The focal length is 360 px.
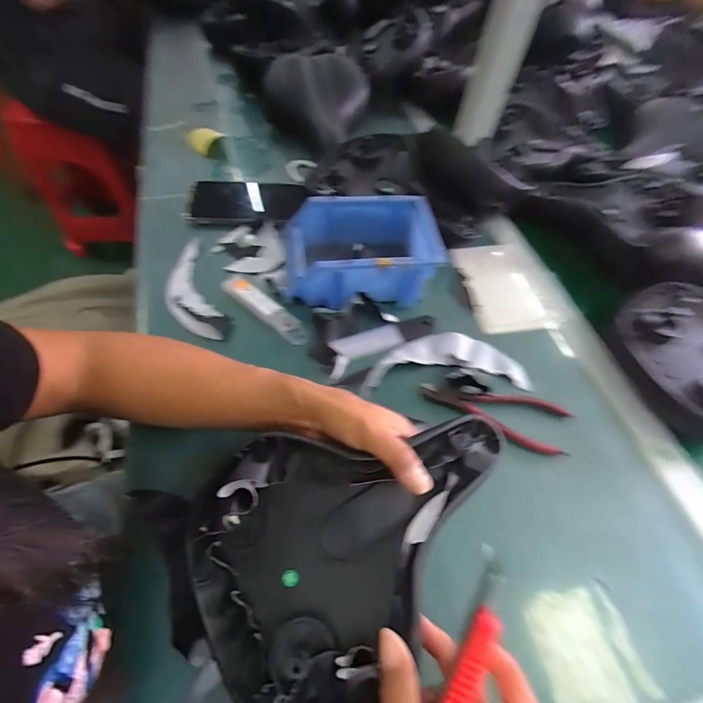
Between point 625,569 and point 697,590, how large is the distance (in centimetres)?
6.3

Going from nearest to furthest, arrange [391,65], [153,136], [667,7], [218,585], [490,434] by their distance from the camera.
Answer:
[218,585] < [490,434] < [153,136] < [391,65] < [667,7]

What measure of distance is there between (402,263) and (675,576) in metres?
0.38

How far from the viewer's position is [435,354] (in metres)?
0.41

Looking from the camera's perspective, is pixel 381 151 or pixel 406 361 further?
pixel 381 151

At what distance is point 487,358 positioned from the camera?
0.41 metres

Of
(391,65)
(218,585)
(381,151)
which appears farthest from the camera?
(391,65)

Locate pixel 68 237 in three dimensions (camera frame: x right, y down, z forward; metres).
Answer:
(-1.157, -0.467, 1.453)

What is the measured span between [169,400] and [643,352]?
49.5 centimetres

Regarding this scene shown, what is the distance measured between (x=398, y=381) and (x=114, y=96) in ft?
3.98

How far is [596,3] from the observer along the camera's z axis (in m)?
1.32

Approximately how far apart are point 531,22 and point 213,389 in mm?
589

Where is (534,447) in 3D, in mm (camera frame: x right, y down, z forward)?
(183, 97, 357)

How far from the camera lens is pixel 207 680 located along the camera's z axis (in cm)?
24.8

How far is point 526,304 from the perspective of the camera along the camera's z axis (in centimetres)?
46.9

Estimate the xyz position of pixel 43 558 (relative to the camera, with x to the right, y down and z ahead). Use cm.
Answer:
(-15.7, 10.5, 18.1)

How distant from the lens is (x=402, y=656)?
200mm

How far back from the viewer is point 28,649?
177 mm

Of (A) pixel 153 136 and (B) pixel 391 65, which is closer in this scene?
(A) pixel 153 136

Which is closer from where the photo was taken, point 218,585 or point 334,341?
point 218,585

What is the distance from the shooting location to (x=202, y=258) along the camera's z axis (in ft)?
1.54

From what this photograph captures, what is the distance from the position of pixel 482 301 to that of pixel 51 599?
1.554ft

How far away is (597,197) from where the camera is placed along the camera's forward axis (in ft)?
1.79
